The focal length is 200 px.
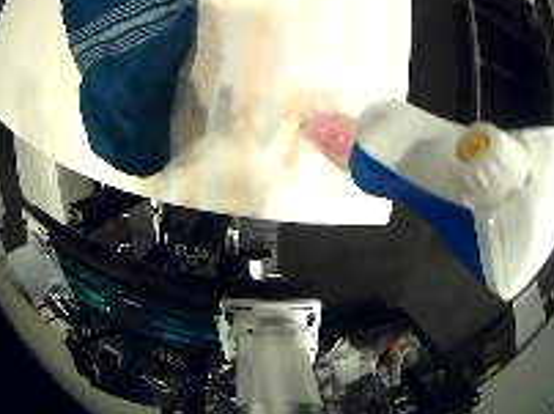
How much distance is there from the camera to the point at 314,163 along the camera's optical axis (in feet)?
0.916

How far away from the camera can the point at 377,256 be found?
1.131m

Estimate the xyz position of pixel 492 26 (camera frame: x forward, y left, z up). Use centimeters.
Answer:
(48.4, -143.2, 106.5)

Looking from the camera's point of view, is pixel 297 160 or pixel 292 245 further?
pixel 292 245

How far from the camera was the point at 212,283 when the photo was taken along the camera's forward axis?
0.321 meters

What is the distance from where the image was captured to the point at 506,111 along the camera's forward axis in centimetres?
72.1

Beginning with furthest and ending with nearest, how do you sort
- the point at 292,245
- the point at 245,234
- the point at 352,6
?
1. the point at 292,245
2. the point at 245,234
3. the point at 352,6

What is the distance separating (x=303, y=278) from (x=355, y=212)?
3.160 feet

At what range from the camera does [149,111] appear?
0.202 m

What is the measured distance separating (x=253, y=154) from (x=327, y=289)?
114.0 cm

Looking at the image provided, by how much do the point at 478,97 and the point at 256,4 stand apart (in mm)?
1182

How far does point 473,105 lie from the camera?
671 millimetres

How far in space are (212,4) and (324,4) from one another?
0.555 feet

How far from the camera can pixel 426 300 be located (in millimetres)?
1318

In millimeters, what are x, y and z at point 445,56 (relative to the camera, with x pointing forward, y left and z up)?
(675, -943, 777)

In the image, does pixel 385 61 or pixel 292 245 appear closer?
pixel 385 61

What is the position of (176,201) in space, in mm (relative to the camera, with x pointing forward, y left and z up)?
(308, 148, 0)

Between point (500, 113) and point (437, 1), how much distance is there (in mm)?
878

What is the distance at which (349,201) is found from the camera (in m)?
0.300

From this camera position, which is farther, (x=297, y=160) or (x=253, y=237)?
(x=253, y=237)

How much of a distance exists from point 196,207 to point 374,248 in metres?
1.054

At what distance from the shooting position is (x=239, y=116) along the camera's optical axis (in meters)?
0.257

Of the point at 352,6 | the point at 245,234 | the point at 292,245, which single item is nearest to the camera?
the point at 352,6
